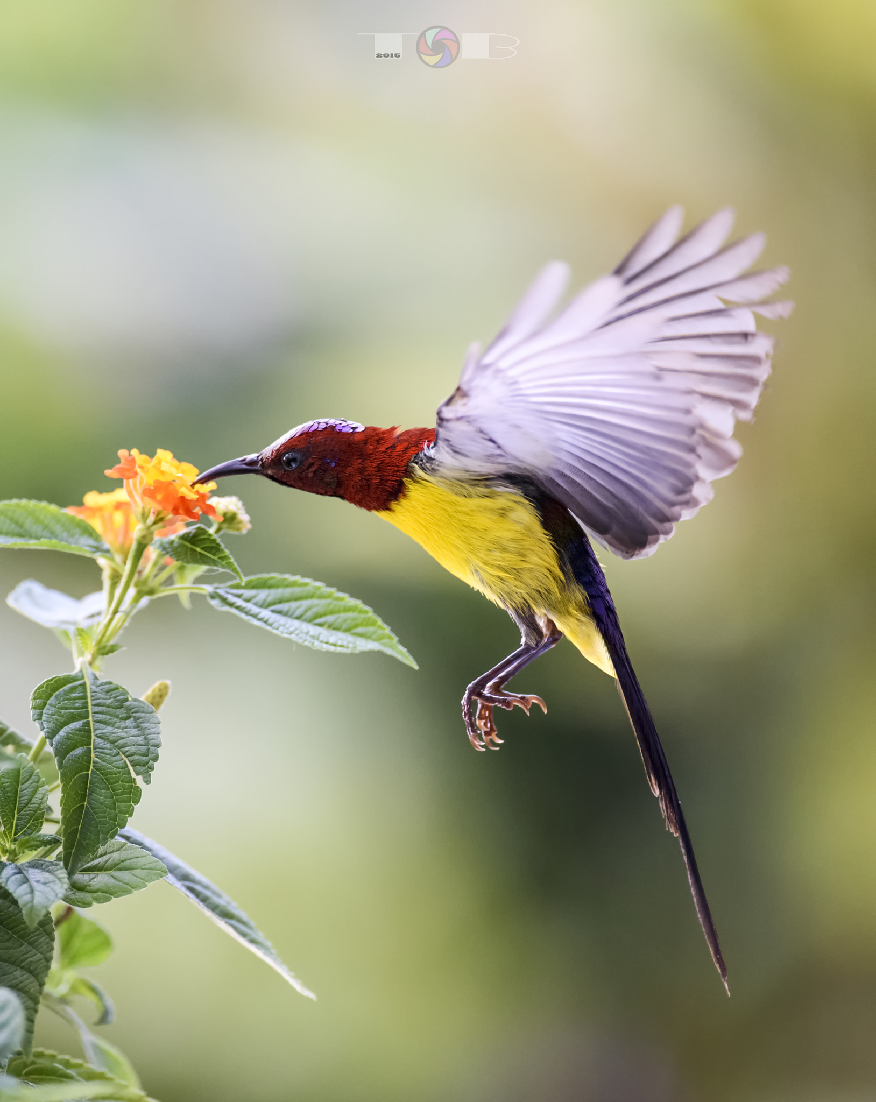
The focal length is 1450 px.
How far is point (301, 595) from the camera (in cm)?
24.5
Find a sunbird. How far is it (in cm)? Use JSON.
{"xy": [569, 460], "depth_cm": 23.8}
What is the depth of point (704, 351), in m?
0.226
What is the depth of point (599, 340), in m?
0.219
